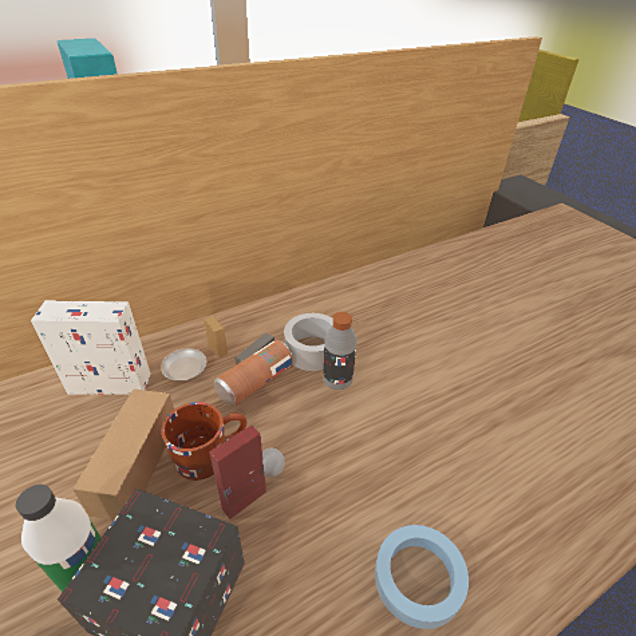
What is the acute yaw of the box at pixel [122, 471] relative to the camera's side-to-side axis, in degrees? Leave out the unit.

81

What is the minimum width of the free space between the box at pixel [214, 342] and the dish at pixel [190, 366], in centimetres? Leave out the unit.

2

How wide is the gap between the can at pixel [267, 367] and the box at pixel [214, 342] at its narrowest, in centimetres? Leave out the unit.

6

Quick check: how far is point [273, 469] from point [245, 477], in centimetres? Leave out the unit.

6

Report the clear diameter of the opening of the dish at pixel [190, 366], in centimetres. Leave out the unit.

7

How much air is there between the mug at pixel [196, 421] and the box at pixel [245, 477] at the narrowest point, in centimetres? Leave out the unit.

5

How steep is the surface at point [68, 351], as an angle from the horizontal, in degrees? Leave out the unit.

90

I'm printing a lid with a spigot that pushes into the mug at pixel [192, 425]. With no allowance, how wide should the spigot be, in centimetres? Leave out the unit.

7

